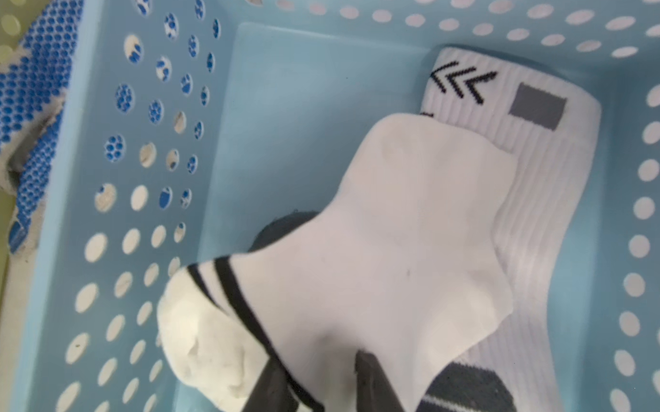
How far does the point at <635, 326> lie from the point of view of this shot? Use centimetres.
13.6 centimeters.

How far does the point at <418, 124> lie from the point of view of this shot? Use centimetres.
14.6 centimeters.

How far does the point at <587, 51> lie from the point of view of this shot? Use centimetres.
14.1 centimeters.

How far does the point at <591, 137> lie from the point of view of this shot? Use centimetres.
14.7 centimeters.

